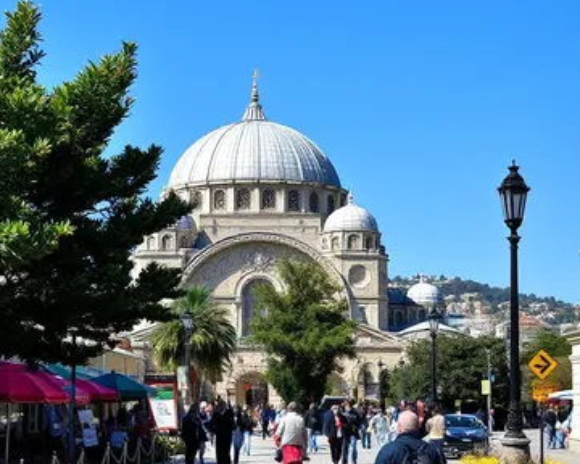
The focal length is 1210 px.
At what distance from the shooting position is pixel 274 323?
5883 centimetres

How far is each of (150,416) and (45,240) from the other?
24548mm

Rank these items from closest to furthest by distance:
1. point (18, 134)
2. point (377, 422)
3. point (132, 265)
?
point (18, 134)
point (132, 265)
point (377, 422)

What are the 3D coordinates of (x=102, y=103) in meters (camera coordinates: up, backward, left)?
(1.63, -15.36, 2.38)

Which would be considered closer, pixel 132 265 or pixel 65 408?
pixel 132 265

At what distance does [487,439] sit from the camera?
33.3 meters

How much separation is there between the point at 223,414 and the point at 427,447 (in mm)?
17600

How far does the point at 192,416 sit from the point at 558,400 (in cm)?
4169

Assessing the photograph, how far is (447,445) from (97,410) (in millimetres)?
17232

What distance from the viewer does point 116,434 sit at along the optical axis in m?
27.2

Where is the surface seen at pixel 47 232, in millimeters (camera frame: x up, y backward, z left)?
(-6, -9972, 2009)

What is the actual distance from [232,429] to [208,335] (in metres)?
28.7

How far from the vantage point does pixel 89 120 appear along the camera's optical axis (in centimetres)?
1559

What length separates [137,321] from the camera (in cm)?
1897

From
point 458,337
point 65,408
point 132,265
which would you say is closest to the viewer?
point 132,265

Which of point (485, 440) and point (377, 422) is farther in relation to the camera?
point (377, 422)

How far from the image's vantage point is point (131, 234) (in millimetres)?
17034

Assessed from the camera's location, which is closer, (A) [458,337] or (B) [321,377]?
(B) [321,377]

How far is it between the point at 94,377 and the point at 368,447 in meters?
16.1

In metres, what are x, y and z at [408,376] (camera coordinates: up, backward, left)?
(-9.44, -79.49, -7.74)

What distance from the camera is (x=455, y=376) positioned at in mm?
75166

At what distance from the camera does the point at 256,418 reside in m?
67.8

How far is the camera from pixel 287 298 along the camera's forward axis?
59.4 metres
